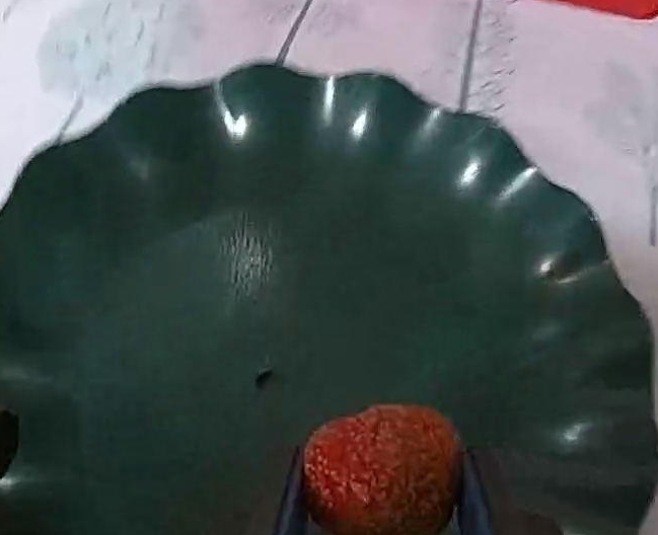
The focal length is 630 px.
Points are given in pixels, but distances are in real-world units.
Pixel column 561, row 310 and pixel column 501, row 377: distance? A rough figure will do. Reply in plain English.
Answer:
The distance is about 3 cm.
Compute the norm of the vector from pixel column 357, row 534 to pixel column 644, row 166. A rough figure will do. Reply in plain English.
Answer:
About 23 cm apart.
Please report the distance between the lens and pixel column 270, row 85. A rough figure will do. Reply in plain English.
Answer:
Roughly 23 cm from the viewpoint.
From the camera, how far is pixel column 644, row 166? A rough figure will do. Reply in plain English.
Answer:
It's 25 cm away.
